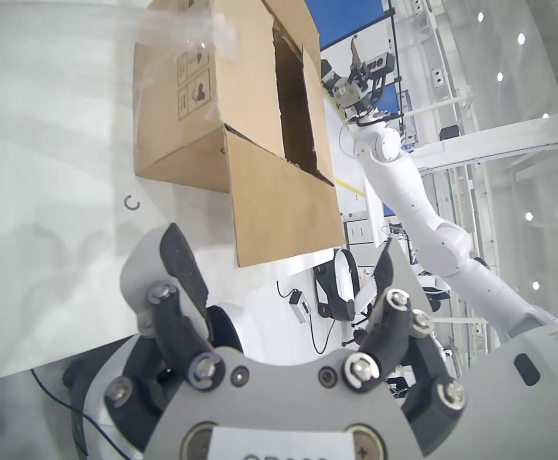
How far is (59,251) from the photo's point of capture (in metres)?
0.19

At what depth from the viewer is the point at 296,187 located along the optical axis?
28.5 cm

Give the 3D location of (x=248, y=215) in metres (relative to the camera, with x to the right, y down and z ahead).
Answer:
(-0.033, -0.013, 0.191)

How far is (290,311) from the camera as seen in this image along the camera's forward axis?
5.475 ft

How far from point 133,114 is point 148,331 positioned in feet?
1.01

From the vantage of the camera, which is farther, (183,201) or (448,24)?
(448,24)

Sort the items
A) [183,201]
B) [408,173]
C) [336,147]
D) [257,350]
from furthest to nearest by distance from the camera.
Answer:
[336,147]
[257,350]
[408,173]
[183,201]

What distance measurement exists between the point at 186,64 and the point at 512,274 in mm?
8236

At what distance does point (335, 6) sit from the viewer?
6.929 ft

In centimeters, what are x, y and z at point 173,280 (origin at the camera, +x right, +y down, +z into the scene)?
(-4.2, 1.9, 7.7)

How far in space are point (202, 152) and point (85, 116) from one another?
0.14 m

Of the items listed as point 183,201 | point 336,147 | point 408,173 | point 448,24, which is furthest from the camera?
point 448,24

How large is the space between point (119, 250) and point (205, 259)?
0.396 ft

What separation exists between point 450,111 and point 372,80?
295.49 inches

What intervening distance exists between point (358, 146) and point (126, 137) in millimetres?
465

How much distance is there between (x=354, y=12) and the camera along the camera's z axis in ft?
7.20

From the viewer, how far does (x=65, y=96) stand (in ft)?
0.66

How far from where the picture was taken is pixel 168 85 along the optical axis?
212mm

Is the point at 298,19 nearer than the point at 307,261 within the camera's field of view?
Yes

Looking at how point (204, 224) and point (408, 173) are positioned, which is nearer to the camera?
point (204, 224)

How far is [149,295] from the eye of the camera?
0.07 m

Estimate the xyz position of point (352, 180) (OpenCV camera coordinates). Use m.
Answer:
(1.367, -0.999, 4.198)

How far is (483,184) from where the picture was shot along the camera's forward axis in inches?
247.54
